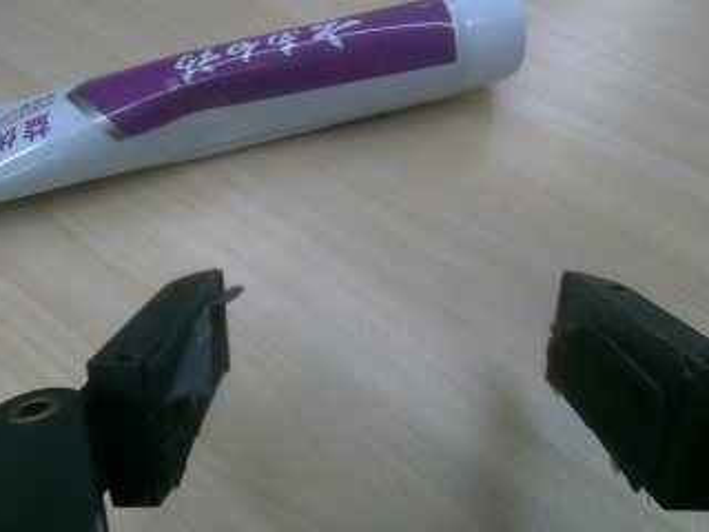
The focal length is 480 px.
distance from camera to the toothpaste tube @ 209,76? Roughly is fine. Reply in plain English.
Estimated at 5 in.
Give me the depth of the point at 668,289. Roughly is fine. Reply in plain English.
About 5 in.
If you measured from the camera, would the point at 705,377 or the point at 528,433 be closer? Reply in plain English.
The point at 705,377 sits closer.
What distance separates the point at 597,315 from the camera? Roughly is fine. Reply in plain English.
The camera is 3 in from the point at 597,315.
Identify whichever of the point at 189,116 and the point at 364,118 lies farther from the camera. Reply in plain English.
I'd go with the point at 364,118.
